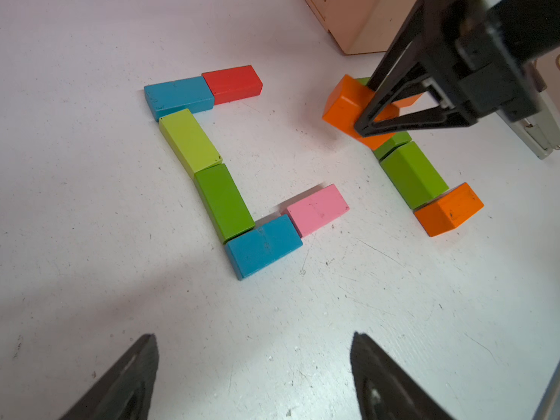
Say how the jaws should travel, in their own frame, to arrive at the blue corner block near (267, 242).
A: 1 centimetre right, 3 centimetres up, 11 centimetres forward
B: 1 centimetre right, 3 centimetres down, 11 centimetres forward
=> B
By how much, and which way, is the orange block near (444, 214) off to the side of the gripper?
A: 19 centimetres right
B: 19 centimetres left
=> A
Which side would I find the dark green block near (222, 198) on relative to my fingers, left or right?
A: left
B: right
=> A
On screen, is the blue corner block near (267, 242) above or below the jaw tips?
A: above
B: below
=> A
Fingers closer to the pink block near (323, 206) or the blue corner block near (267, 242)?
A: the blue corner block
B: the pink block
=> A
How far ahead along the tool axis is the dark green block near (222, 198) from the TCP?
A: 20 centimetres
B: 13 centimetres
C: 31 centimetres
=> B
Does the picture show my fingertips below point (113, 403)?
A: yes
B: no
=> B
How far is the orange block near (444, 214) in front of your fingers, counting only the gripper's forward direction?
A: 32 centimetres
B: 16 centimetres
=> B
